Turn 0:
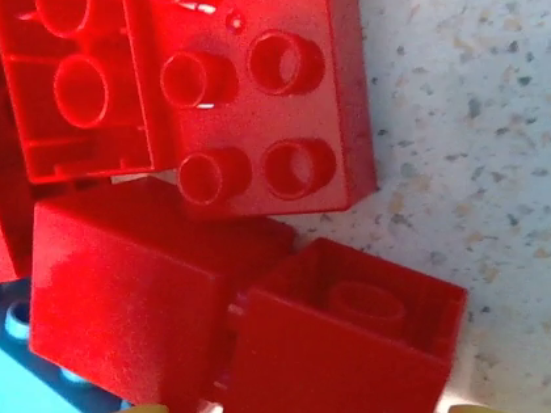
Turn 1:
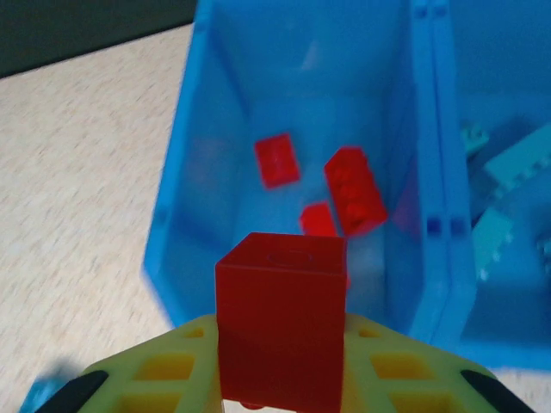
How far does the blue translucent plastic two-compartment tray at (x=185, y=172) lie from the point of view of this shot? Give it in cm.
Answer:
19.9
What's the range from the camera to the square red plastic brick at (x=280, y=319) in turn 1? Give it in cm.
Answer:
7.6
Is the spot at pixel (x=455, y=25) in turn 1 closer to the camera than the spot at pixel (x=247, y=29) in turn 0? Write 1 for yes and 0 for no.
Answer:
0
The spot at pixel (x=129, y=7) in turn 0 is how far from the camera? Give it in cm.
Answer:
8.9
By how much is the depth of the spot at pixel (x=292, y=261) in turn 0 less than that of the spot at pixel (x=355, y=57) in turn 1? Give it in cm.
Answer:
18.0
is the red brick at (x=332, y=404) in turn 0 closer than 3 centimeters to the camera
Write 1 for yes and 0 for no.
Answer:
0
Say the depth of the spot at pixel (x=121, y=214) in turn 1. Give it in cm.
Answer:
31.8
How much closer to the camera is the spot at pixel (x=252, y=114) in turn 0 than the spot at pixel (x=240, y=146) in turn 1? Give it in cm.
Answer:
21.7
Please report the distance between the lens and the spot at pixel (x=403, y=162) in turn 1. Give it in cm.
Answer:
21.2
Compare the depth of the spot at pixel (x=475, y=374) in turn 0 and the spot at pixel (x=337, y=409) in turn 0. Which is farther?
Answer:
spot at pixel (x=475, y=374) in turn 0
